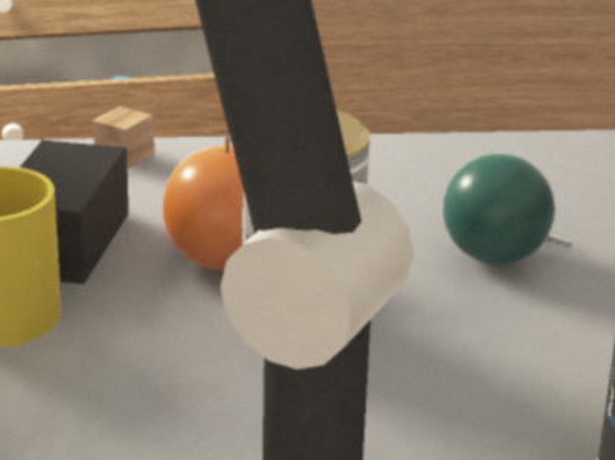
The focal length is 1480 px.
Operator: Determine the distance from the spot at (226,370) to the ball at (498,209). A rough figure will do. Tell me briefly.
Robot: Measured point to point, the spot at (226,370) and the ball at (498,209) are 191mm apart.
Operator: Is the camera more than 500mm away from the block at (127,133)? Return a boolean.
Robot: true
Operator: What's the depth of the spot at (54,73) in this frame? A rough figure will do. Tell me briefly.
Robot: The camera is separated from the spot at (54,73) by 2201mm.
